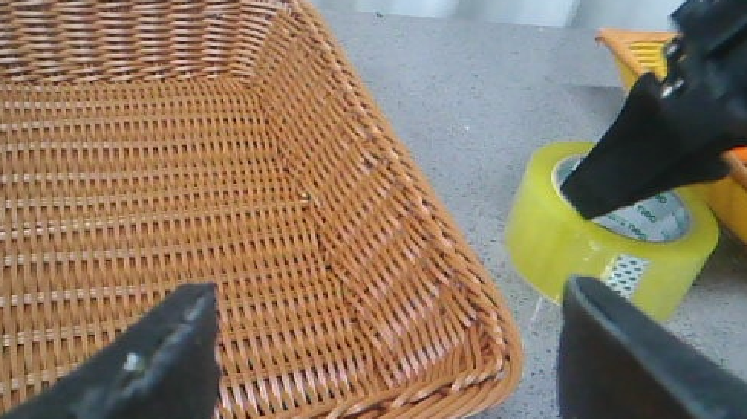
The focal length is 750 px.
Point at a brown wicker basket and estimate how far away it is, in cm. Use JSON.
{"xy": [115, 139], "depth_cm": 41.4}
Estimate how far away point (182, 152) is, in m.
0.42
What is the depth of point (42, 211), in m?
0.36
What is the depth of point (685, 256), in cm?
38.9
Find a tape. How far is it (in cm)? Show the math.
Pixel: (649, 246)
Opposite edges: (516, 196), (694, 278)
Size in pixels = √((694 − 516)² + (278 − 196)²) = 196 px
Physical size ≈ 10.0 cm
Distance from the camera = focal length × physical size ÷ size in pixels = 750 × 10.0 ÷ 196 = 38.3 cm
